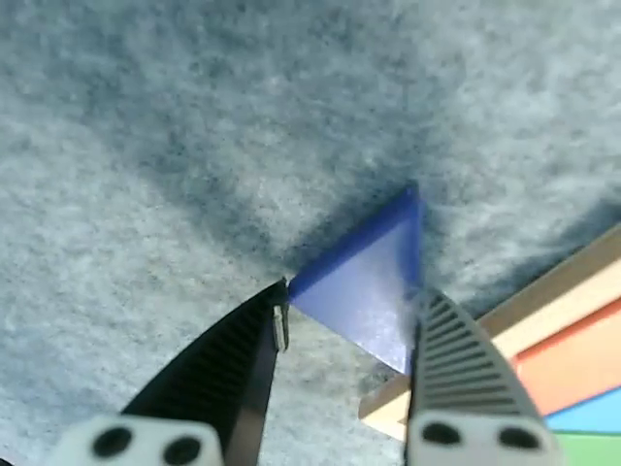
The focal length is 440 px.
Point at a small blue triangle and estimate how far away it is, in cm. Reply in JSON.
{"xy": [359, 285], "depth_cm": 10.8}
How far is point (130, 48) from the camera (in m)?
0.086
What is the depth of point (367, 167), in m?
0.095
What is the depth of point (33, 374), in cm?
19.3
